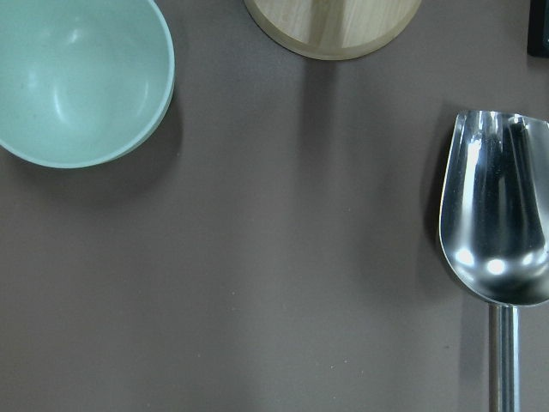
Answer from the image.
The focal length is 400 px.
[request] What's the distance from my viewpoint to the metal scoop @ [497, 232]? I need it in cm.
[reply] Approximately 29.2 centimetres.
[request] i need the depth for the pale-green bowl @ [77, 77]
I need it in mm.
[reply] Approximately 303 millimetres.
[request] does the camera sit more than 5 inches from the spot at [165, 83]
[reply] Yes.
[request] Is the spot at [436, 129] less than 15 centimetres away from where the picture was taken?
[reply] No.
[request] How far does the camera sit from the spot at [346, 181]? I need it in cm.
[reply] Approximately 31.1 centimetres.
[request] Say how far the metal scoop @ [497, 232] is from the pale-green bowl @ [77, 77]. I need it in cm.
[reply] Approximately 33.6 centimetres.
